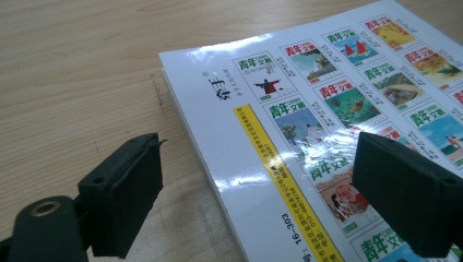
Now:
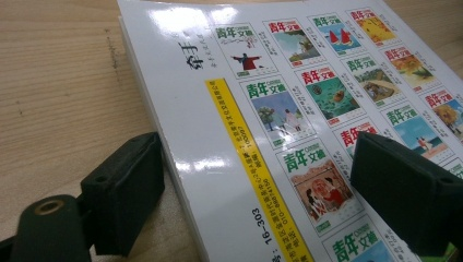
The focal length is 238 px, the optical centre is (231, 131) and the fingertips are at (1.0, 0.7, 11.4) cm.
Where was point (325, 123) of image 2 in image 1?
[346, 132]
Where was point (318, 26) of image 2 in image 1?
[333, 42]
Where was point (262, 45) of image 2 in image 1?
[281, 69]
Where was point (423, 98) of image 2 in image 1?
[451, 96]
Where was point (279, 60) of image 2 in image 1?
[297, 80]
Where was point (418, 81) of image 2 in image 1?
[445, 79]
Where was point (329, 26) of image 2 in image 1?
[344, 40]
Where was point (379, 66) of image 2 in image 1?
[399, 70]
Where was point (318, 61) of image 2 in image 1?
[335, 75]
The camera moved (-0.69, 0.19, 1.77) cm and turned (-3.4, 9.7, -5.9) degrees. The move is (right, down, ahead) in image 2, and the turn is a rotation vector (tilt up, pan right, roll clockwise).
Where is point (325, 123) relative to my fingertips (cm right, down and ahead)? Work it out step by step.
In image 1: (346, 132)
Lens distortion: small
Corrected for the turn = (346, 132) rotated by (3.4, -9.7, 5.9) degrees = (300, 127)
Shift in x = 300 - 325 = -25 px
Pixels from centre = 300 - 231 = 69 px
Depth = (focal length * move right - pixels from centre * move ahead) / shift = (238 * (-0.69) - 69 * 1.77) / (-25) = (-164.22 - 122.13) / (-25) = -286.35 / (-25) = 11.5 cm
Right of the camera = (x - centre x) * depth / focal length = (325 - 231) * 11.5 / 238 = 4.5 cm
Down from the camera = (y - centre y) * depth / focal length = (123 - 131) * 11.5 / 238 = -0.4 cm
From the fingertips = (right, down, depth) - fingertips = (4.5, -0.4, 11.5) - (1.0, 0.7, 11.4) = (3.5, -1.1, 0.1) cm
If I closed now, would that point be between the fingertips? maybe
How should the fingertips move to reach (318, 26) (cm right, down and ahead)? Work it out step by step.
In image 1: (333, 42)
Lens distortion: small
Corrected for the turn = (333, 42) rotated by (3.4, -9.7, 5.9) degrees = (299, 40)
Shift in x = 299 - 318 = -19 px
Pixels from centre = 299 - 231 = 68 px
Depth = (focal length * move right - pixels from centre * move ahead) / shift = (238 * (-0.69) - 68 * 1.77) / (-19) = (-164.22 - 120.36) / (-19) = -284.58 / (-19) = 15.0 cm
Right of the camera = (x - centre x) * depth / focal length = (318 - 231) * 15.0 / 238 = 5.5 cm
Down from the camera = (y - centre y) * depth / focal length = (26 - 131) * 15.0 / 238 = -6.6 cm
From the fingertips = (right, down, depth) - fingertips = (5.5, -6.6, 15.0) - (1.0, 0.7, 11.4) = (4.5, -7.3, 3.6) cm
If I closed now, would that point be between the fingertips? no
